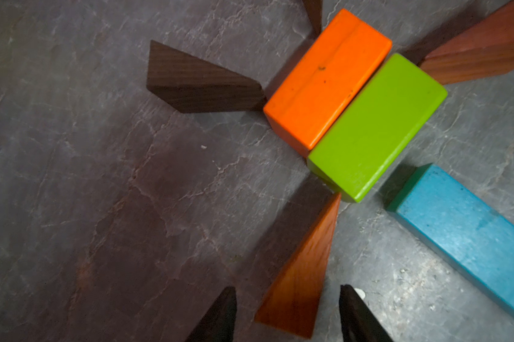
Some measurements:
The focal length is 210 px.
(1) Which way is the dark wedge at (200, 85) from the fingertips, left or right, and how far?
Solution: 4.3 cm left
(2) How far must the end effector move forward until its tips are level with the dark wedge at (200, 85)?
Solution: 4.9 cm
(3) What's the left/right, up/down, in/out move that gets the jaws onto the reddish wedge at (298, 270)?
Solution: 0.4 cm right, 1.6 cm up, 0.0 cm back
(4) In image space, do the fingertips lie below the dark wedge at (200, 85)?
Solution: yes
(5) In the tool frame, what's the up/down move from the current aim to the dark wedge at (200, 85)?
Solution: 8.2 cm up
